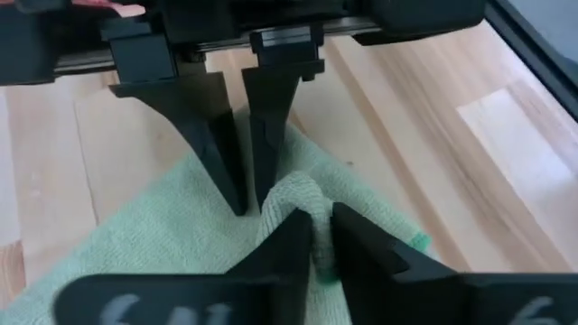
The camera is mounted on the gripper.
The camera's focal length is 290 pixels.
**Question:** How should the TCP move, along its own three axes, to reach the green towel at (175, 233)?
A: right: 73 millimetres, up: 33 millimetres and forward: 40 millimetres B: left: 73 millimetres, down: 33 millimetres and forward: 40 millimetres C: right: 73 millimetres, down: 33 millimetres and forward: 40 millimetres D: left: 73 millimetres, up: 33 millimetres and forward: 40 millimetres
**Answer:** B

